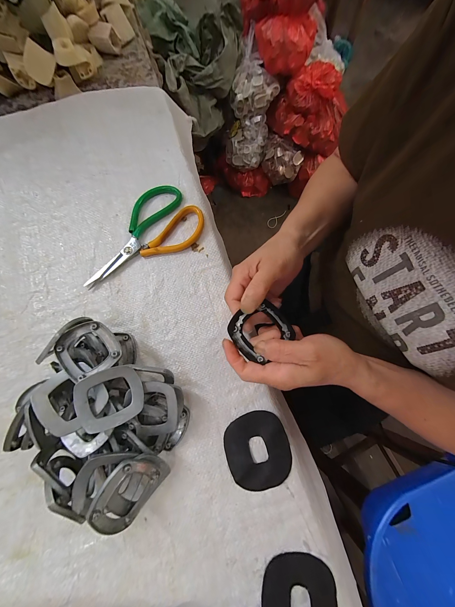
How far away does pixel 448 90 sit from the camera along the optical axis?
15.7 cm

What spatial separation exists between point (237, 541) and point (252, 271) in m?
0.301

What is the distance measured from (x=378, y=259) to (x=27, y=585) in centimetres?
50.0

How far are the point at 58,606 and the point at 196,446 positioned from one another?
194 millimetres

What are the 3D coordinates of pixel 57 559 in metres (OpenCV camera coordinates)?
(-0.183, 0.278, 0.241)

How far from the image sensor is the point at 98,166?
14.21 inches

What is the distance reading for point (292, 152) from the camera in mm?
994

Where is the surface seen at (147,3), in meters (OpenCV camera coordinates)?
(-0.265, -1.006, 0.735)

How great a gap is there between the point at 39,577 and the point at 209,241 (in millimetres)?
430

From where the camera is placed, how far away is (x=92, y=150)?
0.365m

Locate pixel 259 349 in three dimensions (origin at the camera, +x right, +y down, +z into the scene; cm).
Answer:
(3.2, 4.4, 21.1)

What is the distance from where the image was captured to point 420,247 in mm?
192

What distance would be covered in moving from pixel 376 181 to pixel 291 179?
0.993m

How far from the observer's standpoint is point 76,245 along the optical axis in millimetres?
335

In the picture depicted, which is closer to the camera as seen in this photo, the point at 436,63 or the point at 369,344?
the point at 436,63

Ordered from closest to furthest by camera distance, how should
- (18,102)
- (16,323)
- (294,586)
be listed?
(294,586)
(16,323)
(18,102)

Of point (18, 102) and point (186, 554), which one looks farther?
point (18, 102)

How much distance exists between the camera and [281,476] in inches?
9.91

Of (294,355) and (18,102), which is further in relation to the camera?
(18,102)

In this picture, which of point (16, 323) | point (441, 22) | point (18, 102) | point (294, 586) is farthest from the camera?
point (18, 102)

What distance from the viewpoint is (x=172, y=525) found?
0.249m

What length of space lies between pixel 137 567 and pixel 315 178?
0.522 meters

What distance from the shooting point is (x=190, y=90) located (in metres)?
0.828
